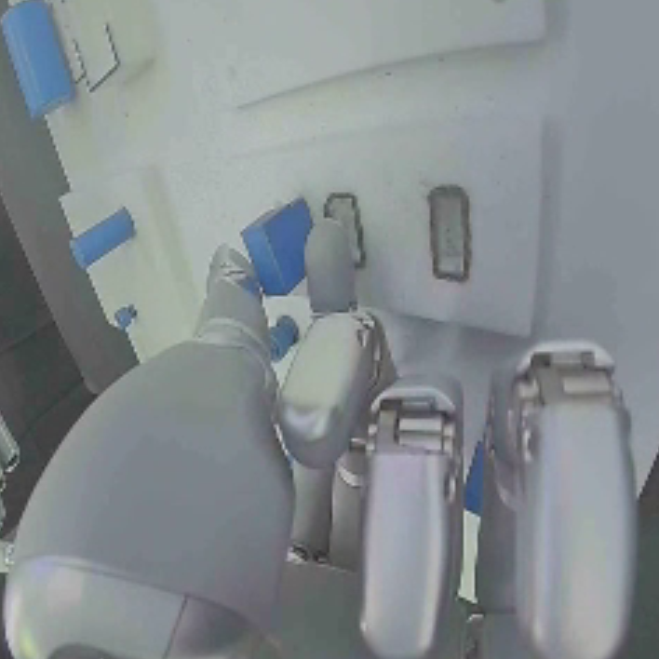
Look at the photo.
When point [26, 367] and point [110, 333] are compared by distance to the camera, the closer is point [110, 333].
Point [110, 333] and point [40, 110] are 24.4 cm apart.
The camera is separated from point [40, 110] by 17.7 cm.
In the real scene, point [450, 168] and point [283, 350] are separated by 10.3 cm, point to point.
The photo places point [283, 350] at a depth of 17.6 cm.
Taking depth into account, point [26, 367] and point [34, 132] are 93.2 cm apart.
